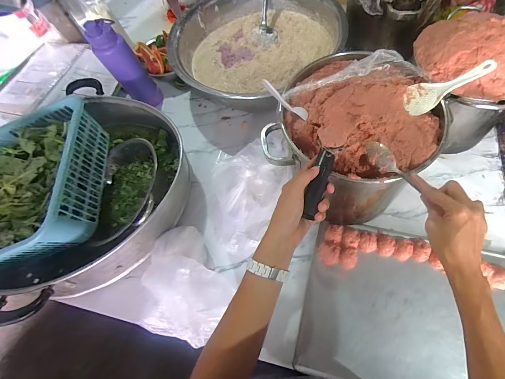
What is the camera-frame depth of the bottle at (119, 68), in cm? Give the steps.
Edge pixels: (87, 21), (160, 108)
Actual size across the line of sight ≈ 34.5 cm
Size in the image = √((160 - 87)² + (108 - 21)²) = 114 px
Focal length ≈ 270 px
Distance from the camera = focal length · actual size / size in the image = 270 · 34.5 / 114 = 81.7 cm
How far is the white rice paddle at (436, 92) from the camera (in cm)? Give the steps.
Edge pixels: (403, 98), (496, 67)
Actual size across the line of sight ≈ 18.4 cm
Size in the image = √((496 - 403)² + (98 - 67)²) = 98 px
Distance from the camera = focal length · actual size / size in the image = 270 · 18.4 / 98 = 50.7 cm
